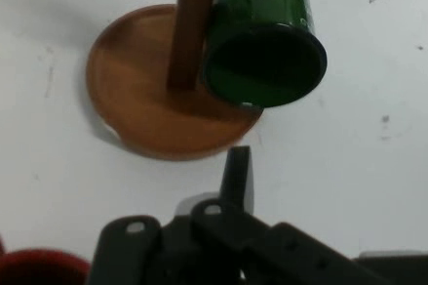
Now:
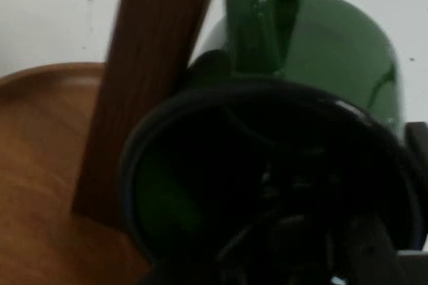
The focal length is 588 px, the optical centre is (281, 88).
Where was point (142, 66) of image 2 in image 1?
[192, 22]
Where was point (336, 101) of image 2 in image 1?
[277, 23]
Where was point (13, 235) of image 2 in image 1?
[146, 105]
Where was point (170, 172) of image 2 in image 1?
[214, 61]
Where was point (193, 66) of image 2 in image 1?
[213, 16]
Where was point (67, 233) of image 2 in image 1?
[168, 97]
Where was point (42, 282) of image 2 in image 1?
[168, 120]
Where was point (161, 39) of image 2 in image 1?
[198, 11]
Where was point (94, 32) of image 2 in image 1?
out of view
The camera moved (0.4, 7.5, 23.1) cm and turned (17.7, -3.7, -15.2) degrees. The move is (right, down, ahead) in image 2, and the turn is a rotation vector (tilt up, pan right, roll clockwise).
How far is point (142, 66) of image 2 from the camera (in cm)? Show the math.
In image 1: (192, 22)
Lens distortion: small
With the camera's turn undone = (192, 22) rotated by (-17.7, 3.7, 15.2) degrees = (226, 187)
Disparity in y = 187 - 66 = 121 px
Pixels from centre = 187 - 88 = 99 px
Depth = (focal length * move down - pixels from centre * move ahead) / disparity = (588 * 7.5 - 99 * 23.1) / 121 = (4410 - 2286.9) / 121 = 2123.1 / 121 = 17.5 cm
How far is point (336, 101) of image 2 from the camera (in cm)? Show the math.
In image 1: (277, 23)
Lens distortion: small
With the camera's turn undone = (277, 23) rotated by (-17.7, 3.7, 15.2) degrees = (308, 211)
Disparity in y = 211 - 101 = 110 px
Pixels from centre = 211 - 88 = 123 px
Depth = (focal length * move down - pixels from centre * move ahead) / disparity = (588 * 7.5 - 123 * 23.1) / 110 = (4410 - 2841.3) / 110 = 1568.7 / 110 = 14.3 cm
